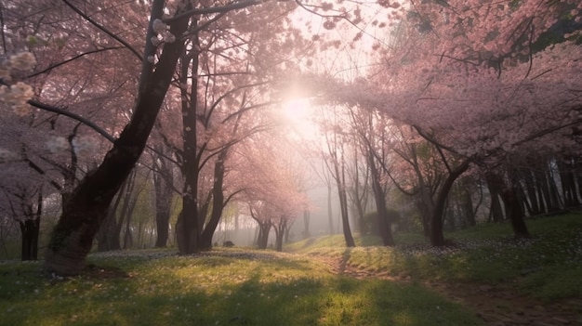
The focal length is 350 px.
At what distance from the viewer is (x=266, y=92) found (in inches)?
810

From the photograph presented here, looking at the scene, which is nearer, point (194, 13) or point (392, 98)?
point (194, 13)

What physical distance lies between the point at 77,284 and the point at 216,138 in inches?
461

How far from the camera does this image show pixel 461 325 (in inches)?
278

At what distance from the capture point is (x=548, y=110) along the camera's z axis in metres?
14.2

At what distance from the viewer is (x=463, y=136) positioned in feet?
50.5

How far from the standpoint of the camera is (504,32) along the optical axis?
11.1 metres

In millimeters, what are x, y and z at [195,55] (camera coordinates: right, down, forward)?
(-4634, -5244, 17141)

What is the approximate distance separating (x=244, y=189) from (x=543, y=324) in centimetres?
2497

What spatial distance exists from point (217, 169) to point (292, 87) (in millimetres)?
8624

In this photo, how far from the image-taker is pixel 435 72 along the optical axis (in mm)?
15633

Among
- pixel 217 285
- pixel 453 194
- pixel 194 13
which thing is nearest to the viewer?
pixel 194 13

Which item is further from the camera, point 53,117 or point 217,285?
point 53,117

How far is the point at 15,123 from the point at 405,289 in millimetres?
17448

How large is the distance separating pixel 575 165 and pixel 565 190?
21.1 feet

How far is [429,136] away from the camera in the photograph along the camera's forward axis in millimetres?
17734

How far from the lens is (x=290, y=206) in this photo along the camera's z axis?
3691 centimetres

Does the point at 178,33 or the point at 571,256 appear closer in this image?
the point at 178,33

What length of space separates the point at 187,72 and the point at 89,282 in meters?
11.4

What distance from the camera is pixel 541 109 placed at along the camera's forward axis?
14.3 m

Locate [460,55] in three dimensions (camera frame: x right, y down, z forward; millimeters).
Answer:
(7619, -4843, 15828)

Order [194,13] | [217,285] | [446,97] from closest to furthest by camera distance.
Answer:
[194,13], [217,285], [446,97]

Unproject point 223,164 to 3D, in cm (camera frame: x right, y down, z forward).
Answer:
(-451, 12, 2359)
